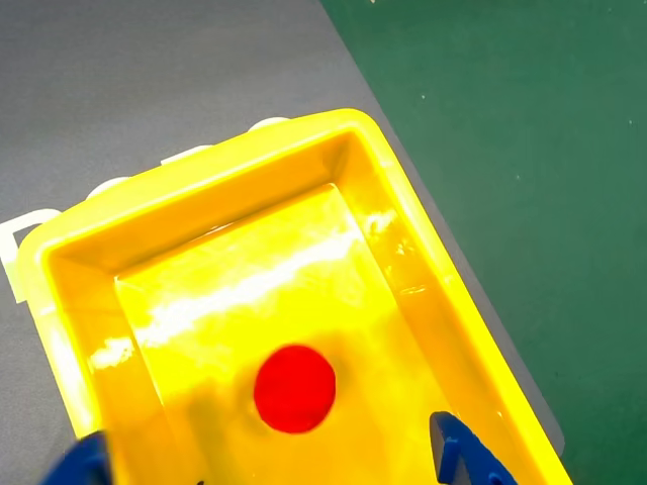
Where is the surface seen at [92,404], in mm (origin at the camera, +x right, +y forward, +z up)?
(-82, 125, -56)

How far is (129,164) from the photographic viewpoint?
0.666 feet

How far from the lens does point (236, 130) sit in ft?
0.699

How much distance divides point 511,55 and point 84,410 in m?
0.316

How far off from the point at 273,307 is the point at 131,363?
2.83 inches

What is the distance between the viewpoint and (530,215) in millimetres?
222

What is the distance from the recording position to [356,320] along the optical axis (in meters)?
0.196

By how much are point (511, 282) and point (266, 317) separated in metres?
0.146

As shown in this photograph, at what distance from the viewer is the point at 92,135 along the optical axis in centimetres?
20.4

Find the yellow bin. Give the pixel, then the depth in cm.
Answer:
[426,243], 15.5 cm

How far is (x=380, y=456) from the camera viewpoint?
183mm

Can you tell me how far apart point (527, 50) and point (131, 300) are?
30.6 cm

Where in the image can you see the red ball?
[295,387]

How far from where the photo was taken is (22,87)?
0.204 meters

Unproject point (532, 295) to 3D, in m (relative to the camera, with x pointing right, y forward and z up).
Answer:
(0.126, 0.211, -0.029)

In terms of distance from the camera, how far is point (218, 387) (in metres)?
0.182
